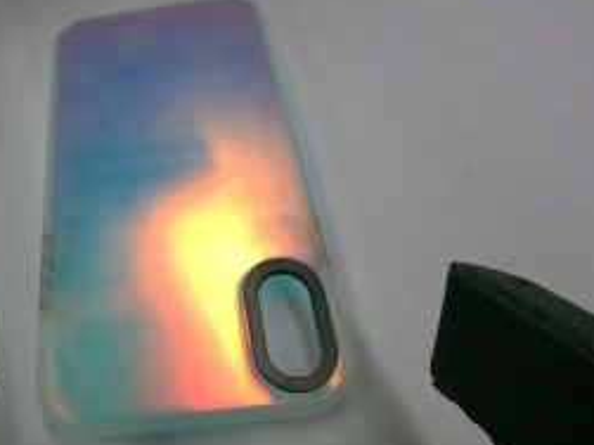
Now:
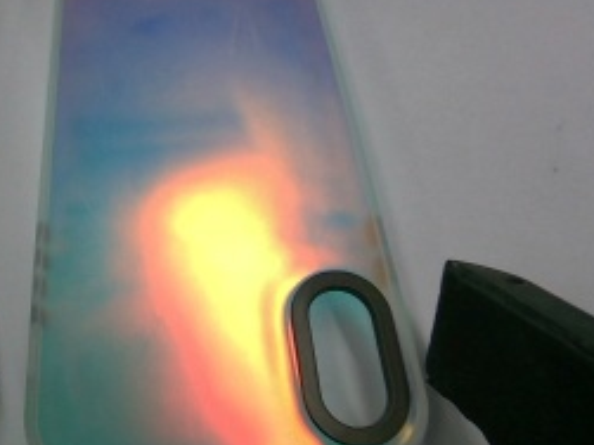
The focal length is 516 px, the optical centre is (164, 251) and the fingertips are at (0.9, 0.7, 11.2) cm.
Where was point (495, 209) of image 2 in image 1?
[417, 206]
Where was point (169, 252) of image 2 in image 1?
[148, 251]
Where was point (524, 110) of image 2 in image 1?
[441, 124]
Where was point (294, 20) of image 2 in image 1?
[248, 62]
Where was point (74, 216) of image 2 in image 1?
[72, 227]
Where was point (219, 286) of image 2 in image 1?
[189, 276]
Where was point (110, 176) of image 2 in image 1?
[101, 194]
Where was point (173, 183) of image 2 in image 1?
[152, 197]
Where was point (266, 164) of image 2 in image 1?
[226, 179]
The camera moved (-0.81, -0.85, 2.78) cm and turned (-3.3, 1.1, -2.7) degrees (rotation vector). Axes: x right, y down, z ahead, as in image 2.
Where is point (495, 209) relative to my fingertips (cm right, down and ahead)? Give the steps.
Same point in image 1: (417, 206)
Lens distortion: small
Corrected for the turn = (417, 206) rotated by (3.3, -1.1, 2.7) degrees = (409, 188)
Shift in x = 409 - 495 = -86 px
Pixels from centre = 409 - 164 = 245 px
Depth = (focal length * move right - pixels from centre * move ahead) / shift = (516 * (-0.81) - 245 * 2.78) / (-86) = (-417.96 - 681.1) / (-86) = -1099.06 / (-86) = 12.8 cm
Right of the camera = (x - centre x) * depth / focal length = (495 - 164) * 12.8 / 516 = 8.2 cm
Down from the camera = (y - centre y) * depth / focal length = (209 - 251) * 12.8 / 516 = -1.0 cm
From the fingertips = (right, down, depth) - fingertips = (8.2, -1.0, 12.8) - (0.9, 0.7, 11.2) = (7.3, -1.7, 1.6) cm
Between the fingers? no
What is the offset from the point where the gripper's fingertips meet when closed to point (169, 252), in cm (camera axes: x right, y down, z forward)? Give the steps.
Same point in image 1: (148, 251)
Lens distortion: small
Corrected for the turn = (148, 251) rotated by (3.3, -1.1, 2.7) degrees = (139, 220)
Shift in y = 220 - 252 = -32 px
Pixels from centre = 220 - 251 = -31 px
Depth = (focal length * move down - pixels from centre * move ahead) / shift = (516 * (-0.85) - (-31) * 2.78) / (-32) = (-438.6 - (-86.18)) / (-32) = -352.42 / (-32) = 11.0 cm
Right of the camera = (x - centre x) * depth / focal length = (169 - 164) * 11.0 / 516 = 0.1 cm
Down from the camera = (y - centre y) * depth / focal length = (252 - 251) * 11.0 / 516 = 0.0 cm
From the fingertips = (right, down, depth) - fingertips = (0.1, 0.0, 11.0) - (0.9, 0.7, 11.2) = (-0.8, -0.7, -0.2) cm
Between the fingers? yes
